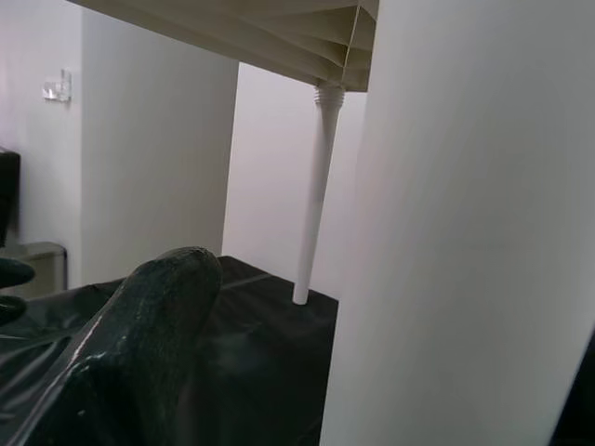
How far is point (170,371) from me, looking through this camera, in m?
0.064 metres, roughly.
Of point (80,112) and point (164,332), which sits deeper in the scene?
Farther: point (80,112)
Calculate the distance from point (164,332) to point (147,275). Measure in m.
The distance is about 0.013 metres.
